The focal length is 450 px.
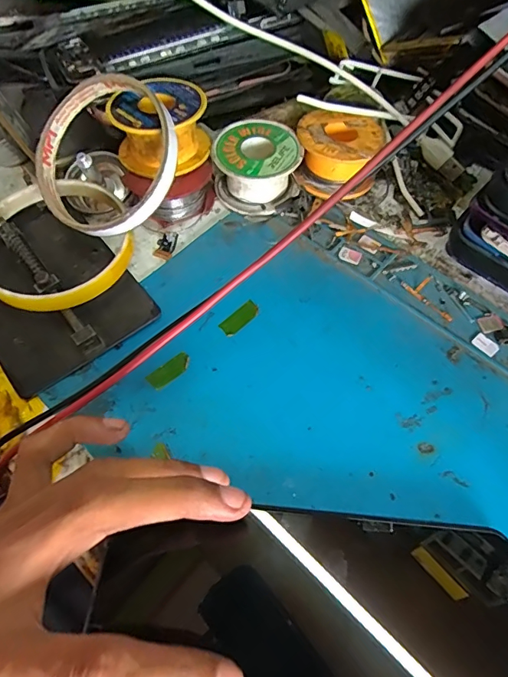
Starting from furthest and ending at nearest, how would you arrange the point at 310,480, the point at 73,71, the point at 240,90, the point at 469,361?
1. the point at 240,90
2. the point at 73,71
3. the point at 469,361
4. the point at 310,480

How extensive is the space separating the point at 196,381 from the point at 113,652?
117 mm

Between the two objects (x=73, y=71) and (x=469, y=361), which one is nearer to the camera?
(x=469, y=361)

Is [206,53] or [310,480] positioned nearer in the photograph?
[310,480]

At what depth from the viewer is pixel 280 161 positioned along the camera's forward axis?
0.26m

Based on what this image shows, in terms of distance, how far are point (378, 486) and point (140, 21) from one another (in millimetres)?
311

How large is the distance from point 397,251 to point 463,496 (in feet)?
0.45

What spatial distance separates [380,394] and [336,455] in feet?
0.13

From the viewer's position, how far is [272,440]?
209 millimetres

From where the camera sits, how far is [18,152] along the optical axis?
300 mm

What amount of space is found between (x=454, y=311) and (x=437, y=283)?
0.062ft

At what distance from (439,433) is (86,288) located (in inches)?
7.28

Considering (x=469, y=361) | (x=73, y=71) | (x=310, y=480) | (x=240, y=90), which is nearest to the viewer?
(x=310, y=480)

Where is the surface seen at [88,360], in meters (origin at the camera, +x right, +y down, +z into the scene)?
(-0.083, 0.011, 0.226)

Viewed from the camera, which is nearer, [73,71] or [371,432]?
[371,432]

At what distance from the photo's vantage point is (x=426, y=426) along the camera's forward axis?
214mm

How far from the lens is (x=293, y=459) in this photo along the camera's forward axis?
0.20 m

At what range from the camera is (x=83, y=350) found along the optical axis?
0.738 ft

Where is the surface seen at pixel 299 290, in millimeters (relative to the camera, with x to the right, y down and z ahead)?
(25, -26, 250)

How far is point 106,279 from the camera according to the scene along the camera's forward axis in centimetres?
23.1

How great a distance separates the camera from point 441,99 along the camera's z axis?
7.44 inches

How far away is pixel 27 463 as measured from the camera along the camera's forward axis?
0.18 metres

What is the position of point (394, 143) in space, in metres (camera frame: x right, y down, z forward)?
(0.060, -0.083, 0.192)
